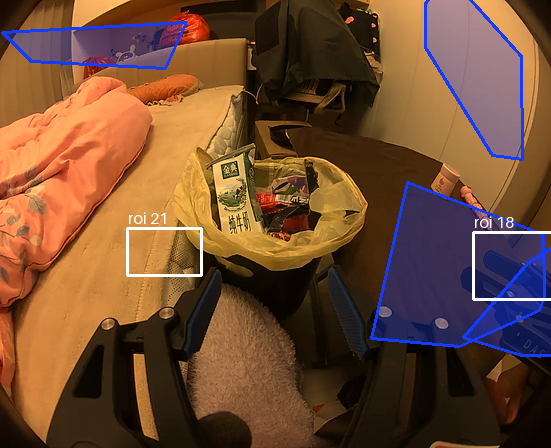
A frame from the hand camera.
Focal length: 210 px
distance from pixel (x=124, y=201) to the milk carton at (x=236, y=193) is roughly 18 cm
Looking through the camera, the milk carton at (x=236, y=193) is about 30 cm away.
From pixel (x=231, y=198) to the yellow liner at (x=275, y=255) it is 13 cm.
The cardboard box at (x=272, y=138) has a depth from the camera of 94 cm.
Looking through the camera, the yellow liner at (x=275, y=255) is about 21 cm away.
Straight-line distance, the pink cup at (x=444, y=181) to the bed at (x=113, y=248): 60 cm.
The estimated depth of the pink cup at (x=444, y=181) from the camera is 34 cm.
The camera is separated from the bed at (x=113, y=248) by 20 cm.
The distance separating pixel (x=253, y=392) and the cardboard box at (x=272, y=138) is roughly 96 cm.
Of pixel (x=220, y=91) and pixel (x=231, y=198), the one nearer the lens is pixel (x=231, y=198).
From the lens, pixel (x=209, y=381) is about 17 cm away.
